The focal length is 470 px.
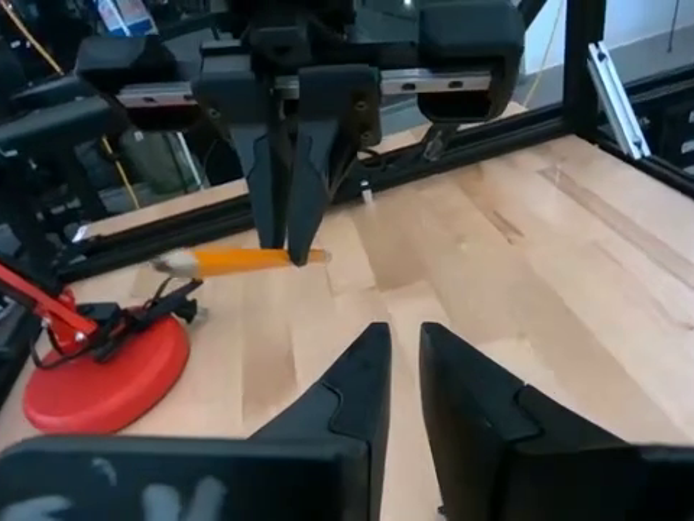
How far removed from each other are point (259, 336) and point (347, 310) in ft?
0.289

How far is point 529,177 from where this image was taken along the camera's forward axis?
0.576m

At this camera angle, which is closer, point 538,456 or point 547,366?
point 538,456

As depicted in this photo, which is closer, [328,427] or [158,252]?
[328,427]

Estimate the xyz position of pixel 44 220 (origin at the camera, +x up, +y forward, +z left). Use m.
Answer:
(0.202, 2.371, 1.540)

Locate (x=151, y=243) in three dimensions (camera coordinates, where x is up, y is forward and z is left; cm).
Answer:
(2.2, 62.7, 26.2)

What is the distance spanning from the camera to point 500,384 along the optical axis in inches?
2.89

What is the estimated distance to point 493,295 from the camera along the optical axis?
42.1cm

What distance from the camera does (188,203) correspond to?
0.736 m

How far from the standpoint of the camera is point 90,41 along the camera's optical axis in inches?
8.07

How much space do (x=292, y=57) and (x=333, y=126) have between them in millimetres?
35

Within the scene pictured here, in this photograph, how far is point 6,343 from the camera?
0.489 meters

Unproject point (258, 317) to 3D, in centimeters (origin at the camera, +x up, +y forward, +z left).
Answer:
(-5.8, 47.4, 9.0)

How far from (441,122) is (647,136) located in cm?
59.0

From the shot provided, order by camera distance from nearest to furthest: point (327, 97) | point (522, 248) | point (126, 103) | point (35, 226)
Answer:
1. point (327, 97)
2. point (126, 103)
3. point (522, 248)
4. point (35, 226)

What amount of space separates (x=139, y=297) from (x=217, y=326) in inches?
5.48

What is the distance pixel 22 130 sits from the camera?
0.845 meters

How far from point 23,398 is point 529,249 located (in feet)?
1.612

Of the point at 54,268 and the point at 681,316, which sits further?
the point at 54,268

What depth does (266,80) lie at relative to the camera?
0.197 metres

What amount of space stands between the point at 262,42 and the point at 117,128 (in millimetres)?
805

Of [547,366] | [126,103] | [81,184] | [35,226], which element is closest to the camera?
[126,103]

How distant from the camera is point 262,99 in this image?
0.194 m
